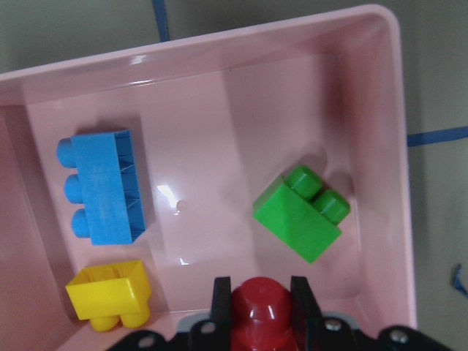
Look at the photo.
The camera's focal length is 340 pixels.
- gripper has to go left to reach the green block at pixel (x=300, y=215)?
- nope
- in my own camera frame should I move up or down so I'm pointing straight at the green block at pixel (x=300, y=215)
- up
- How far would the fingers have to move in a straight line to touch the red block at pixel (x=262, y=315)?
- approximately 1.0 inches
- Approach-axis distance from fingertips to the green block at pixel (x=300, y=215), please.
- approximately 4.2 inches
